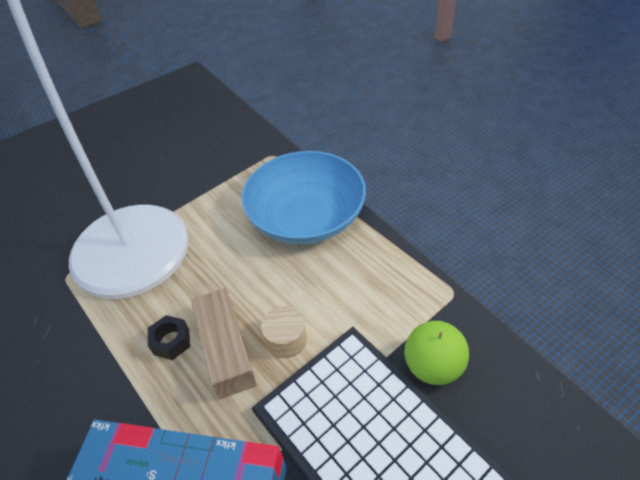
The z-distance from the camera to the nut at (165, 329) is 21 inches.
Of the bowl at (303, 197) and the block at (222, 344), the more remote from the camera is the bowl.
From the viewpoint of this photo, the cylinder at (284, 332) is 19 inches away.
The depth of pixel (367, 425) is 17 inches.
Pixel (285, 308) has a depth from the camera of 20 inches.
